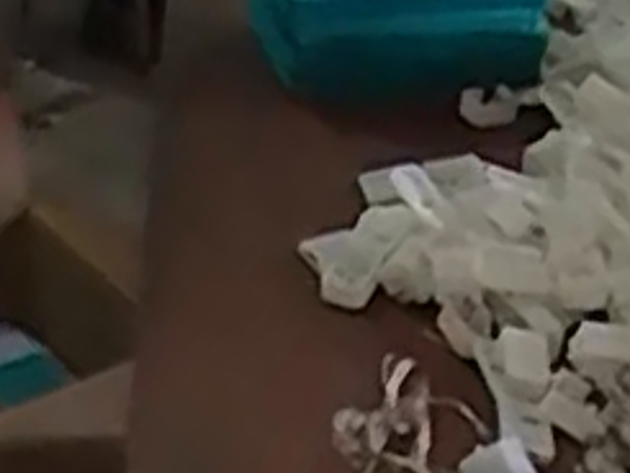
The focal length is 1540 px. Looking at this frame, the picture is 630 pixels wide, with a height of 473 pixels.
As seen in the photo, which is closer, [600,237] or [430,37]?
[600,237]

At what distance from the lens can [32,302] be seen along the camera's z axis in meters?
1.770

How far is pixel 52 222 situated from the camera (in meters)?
1.777

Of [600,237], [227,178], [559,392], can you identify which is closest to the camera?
[559,392]

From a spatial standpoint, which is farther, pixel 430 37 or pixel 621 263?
pixel 430 37

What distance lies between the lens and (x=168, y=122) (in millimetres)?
755

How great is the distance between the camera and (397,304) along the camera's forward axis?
0.625 m

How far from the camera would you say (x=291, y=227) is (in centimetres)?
67.1

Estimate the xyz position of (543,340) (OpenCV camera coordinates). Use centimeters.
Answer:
(8.7, 3.9, 58.6)

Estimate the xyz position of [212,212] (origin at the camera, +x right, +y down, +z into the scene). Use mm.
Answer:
(-46, -11, 695)

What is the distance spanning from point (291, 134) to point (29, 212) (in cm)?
107.0

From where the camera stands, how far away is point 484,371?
1.921 feet

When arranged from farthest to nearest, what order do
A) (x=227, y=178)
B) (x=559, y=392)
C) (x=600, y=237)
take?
(x=227, y=178) > (x=600, y=237) > (x=559, y=392)

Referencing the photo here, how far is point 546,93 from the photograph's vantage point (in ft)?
2.513

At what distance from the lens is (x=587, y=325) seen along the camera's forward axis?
0.589 meters

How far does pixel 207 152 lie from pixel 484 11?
6.16 inches

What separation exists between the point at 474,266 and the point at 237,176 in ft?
0.495

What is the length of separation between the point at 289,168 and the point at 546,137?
0.123m

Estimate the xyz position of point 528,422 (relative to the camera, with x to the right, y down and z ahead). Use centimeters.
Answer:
(7.8, 6.8, 56.4)

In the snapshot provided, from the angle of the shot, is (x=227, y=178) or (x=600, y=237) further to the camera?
(x=227, y=178)

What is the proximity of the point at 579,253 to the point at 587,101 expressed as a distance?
0.460 ft

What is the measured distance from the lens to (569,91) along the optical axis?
0.749m

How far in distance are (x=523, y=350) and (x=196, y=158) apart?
21.8 cm
